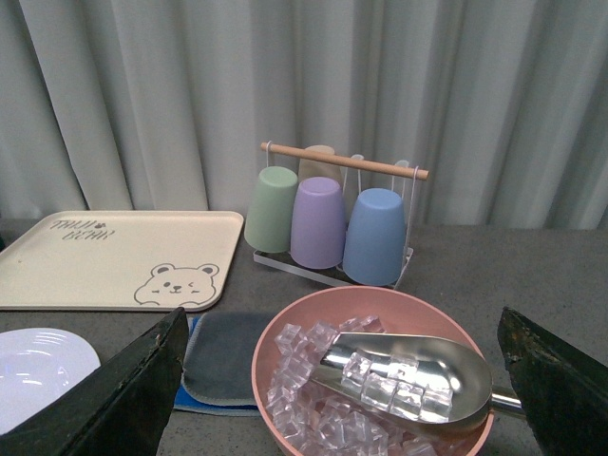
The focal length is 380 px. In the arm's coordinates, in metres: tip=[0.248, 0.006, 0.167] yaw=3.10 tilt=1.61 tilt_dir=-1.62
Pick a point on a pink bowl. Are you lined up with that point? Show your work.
Pink bowl: pixel (404, 313)
Going straight down, the gripper lands: below the picture
Offset right in the picture ~ 0.091 m
Offset up in the picture ~ 0.233 m
Picture right, in the arm's axes = (cos(yaw), sin(yaw)) = (cos(3.10), sin(3.10)) = (-0.999, 0.042)
Picture up, in the arm's axes = (-sin(yaw), cos(yaw)) = (-0.042, -0.999)
Move = offset right * picture right + offset up * picture up = 0.091 * (-0.999, 0.042) + 0.233 * (-0.042, -0.999) = (-0.101, -0.229) m
New position = tip + move = (0.248, 0.006) + (-0.101, -0.229) = (0.147, -0.223) m
Distance to move = sqrt((-0.101)**2 + (-0.229)**2) = 0.250 m
Lined up (within 0.02 m)? 0.250 >= 0.02, so no
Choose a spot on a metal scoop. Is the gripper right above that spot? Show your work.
Metal scoop: pixel (446, 363)
Going straight down, the gripper lands: below the picture
Offset right in the picture ~ 0.107 m
Offset up in the picture ~ 0.150 m
Picture right, in the arm's axes = (cos(yaw), sin(yaw)) = (cos(3.10), sin(3.10)) = (-0.999, 0.042)
Picture up, in the arm's axes = (-sin(yaw), cos(yaw)) = (-0.042, -0.999)
Move = offset right * picture right + offset up * picture up = 0.107 * (-0.999, 0.042) + 0.150 * (-0.042, -0.999) = (-0.113, -0.145) m
New position = tip + move = (0.248, 0.006) + (-0.113, -0.145) = (0.135, -0.139) m
Distance to move = sqrt((-0.113)**2 + (-0.145)**2) = 0.184 m
Lined up (within 0.02 m)? 0.184 >= 0.02, so no
